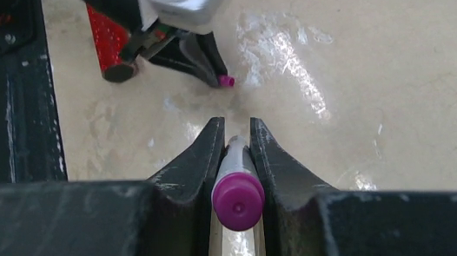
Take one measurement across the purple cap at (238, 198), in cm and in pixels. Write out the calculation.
Actual span ~ 1.3 cm
Opposite edges: (238, 172), (238, 230)
Span in the image = 230 - 172 = 58 px
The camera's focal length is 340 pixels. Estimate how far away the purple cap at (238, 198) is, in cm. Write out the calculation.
Distance from the camera = focal length * actual span / span in the image = 340 * 1.3 / 58 = 7.6 cm
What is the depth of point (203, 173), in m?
0.089
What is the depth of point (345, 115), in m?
0.330
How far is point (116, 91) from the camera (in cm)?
41.8
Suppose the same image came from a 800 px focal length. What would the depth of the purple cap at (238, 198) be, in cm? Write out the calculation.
Distance from the camera = focal length * actual span / span in the image = 800 * 1.3 / 58 = 17.9 cm
